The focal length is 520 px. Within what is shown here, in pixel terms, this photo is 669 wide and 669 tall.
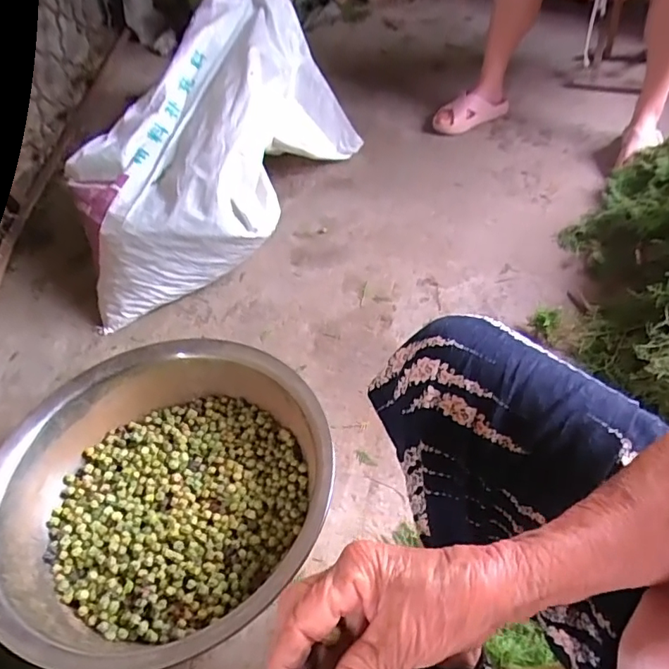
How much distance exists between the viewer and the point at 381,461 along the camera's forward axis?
808mm

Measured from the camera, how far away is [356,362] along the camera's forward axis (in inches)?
37.78

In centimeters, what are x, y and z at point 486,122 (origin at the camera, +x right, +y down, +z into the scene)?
(40.9, -56.1, 141.0)

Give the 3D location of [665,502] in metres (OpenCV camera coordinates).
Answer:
(0.179, 0.091, 0.266)

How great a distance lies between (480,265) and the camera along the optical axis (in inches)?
41.60

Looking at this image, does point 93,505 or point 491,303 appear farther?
point 491,303

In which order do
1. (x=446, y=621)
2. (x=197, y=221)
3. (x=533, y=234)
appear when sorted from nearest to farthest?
(x=446, y=621)
(x=197, y=221)
(x=533, y=234)

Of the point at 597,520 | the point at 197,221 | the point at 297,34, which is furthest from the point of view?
the point at 297,34

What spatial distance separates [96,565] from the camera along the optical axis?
69.9 cm

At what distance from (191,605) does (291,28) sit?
46.91 inches

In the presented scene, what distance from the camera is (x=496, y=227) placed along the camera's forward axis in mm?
1133

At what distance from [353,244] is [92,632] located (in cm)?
82.3

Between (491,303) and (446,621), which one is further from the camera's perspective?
(491,303)

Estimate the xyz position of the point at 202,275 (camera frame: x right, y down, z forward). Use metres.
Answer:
(-0.258, -0.113, 1.057)

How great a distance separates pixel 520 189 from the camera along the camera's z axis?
1.218 meters

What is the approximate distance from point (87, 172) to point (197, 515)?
28.46 inches

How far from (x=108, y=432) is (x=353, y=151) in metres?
0.870

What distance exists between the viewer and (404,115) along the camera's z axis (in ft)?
4.806

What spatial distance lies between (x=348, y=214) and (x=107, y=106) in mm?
923

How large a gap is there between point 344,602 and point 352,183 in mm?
1178

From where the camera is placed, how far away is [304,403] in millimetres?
737

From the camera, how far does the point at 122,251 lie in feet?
3.285
